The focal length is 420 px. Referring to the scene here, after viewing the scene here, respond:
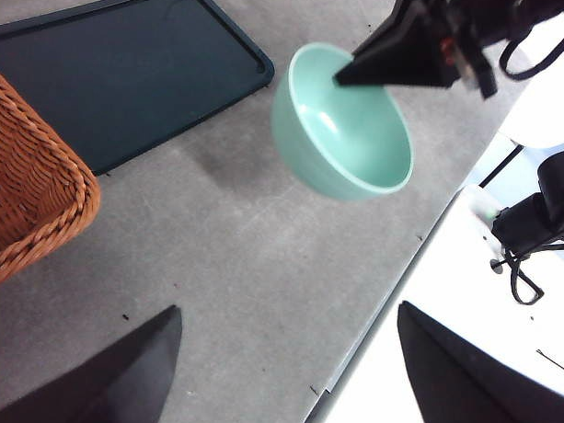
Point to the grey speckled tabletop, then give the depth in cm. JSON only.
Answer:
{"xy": [237, 268], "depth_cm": 36.3}

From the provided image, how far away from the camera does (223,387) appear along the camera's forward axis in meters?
0.313

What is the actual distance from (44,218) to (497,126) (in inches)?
25.35

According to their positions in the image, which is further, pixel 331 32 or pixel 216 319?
pixel 331 32

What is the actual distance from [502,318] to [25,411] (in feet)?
1.627

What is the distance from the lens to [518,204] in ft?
1.667

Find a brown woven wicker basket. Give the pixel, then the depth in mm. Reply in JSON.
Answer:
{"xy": [37, 196], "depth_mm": 298}

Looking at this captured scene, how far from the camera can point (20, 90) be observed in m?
0.354

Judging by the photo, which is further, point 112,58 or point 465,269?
point 465,269

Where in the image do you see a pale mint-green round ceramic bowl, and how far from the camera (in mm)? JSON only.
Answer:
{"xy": [343, 122], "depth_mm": 367}

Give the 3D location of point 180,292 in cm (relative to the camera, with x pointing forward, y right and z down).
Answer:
(33.4, -8.0, 6.5)

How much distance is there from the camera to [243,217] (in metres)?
0.390

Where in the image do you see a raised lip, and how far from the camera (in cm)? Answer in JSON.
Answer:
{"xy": [265, 71], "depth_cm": 48.7}

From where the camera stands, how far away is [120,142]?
0.370 meters

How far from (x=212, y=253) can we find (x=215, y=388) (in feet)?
0.354

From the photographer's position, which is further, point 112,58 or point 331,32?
point 331,32

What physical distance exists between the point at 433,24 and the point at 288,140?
13.0cm

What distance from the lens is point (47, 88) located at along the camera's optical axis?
365 mm

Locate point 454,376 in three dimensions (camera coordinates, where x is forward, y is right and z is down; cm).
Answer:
(8.6, 3.6, 3.4)

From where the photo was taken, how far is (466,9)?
0.280 meters

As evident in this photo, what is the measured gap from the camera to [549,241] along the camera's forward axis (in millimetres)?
465
